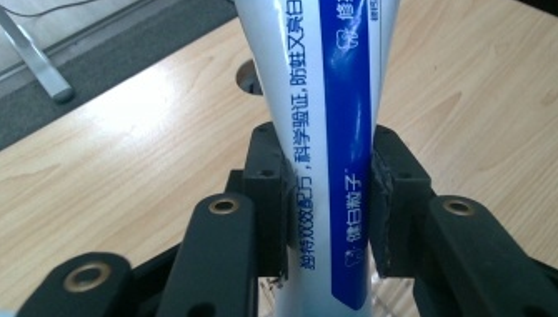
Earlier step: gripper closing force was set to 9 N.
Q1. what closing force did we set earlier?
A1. The closing force was set to 9 N.

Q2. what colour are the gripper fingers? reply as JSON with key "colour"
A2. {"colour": "black"}

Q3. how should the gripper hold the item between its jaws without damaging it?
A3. Use a light, steady grip so the soft tube doesn't get squeezed out or crushed.

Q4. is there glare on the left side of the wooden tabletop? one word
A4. Yes

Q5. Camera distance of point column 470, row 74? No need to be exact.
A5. ~30 centimeters

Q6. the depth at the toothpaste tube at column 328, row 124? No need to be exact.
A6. ~9 centimeters

